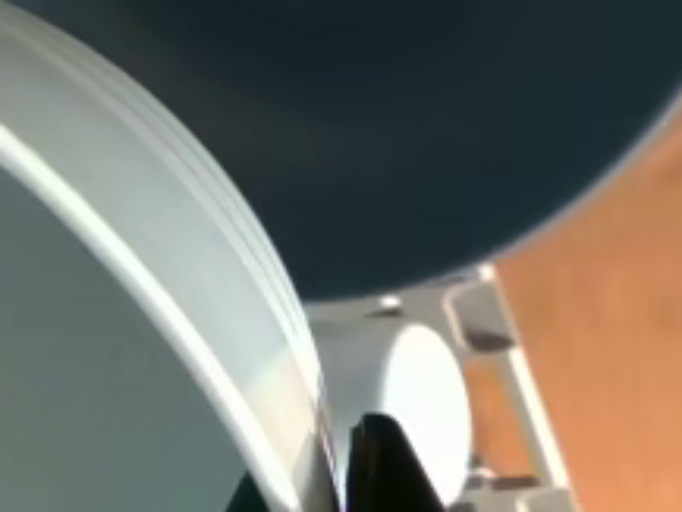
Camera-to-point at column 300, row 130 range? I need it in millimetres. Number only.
210

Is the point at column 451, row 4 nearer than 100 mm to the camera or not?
no

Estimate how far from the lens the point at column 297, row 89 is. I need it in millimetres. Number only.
213

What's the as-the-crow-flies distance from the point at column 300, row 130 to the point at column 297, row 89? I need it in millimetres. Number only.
10

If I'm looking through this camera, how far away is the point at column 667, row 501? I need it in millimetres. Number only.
628

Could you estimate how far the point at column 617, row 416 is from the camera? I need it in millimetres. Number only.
613

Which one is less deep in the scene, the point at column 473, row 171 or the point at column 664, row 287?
point at column 473, row 171

